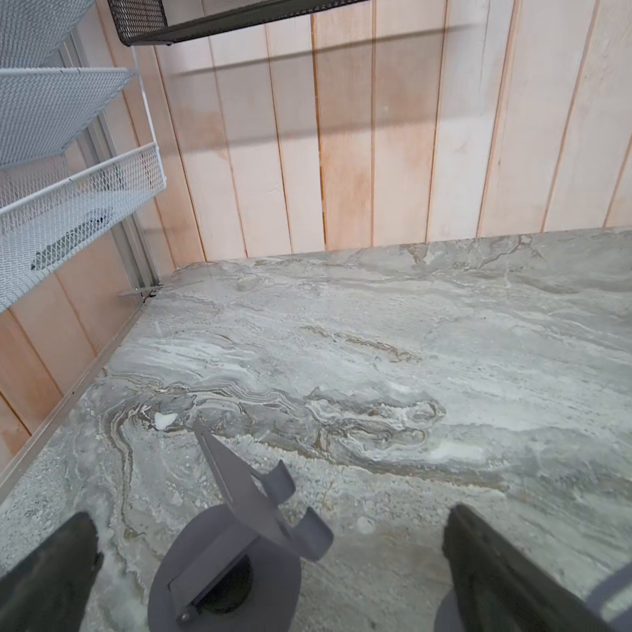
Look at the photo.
the grey stand seen at column 243, row 600 L-R distance from jaws = Left by 0.013 meters
the grey stand seen at column 243, row 600 height off gripper centerline, wrist view = Down by 0.122 meters
fingers to the grey stand seen at column 243, row 600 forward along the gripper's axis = 0.048 meters
